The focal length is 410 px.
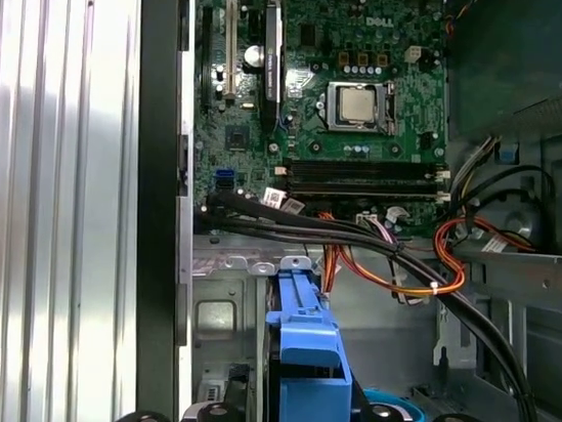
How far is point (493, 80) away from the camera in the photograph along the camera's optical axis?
1.098ft

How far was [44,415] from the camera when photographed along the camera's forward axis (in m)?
0.343

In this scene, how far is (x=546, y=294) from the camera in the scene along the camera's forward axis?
0.265 metres

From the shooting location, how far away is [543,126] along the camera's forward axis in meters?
0.347

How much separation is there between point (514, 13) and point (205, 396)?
1.256ft

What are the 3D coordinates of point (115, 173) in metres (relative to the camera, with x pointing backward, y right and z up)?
(-0.364, -0.151, 0.034)

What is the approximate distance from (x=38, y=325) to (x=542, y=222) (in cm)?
48.0

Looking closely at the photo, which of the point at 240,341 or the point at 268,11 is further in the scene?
the point at 240,341

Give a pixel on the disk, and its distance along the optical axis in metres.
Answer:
(306, 340), 0.113 metres

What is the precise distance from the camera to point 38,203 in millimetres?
353

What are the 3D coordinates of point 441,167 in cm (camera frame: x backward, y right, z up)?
(-37.4, 14.6, 3.9)

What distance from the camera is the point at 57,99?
0.361 m

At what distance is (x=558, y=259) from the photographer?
0.255m

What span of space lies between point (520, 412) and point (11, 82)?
1.561 ft

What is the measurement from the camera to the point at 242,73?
0.365m

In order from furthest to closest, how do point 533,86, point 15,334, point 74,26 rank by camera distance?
point 74,26
point 15,334
point 533,86

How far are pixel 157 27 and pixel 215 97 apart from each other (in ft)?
0.512

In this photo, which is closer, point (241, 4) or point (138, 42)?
point (138, 42)
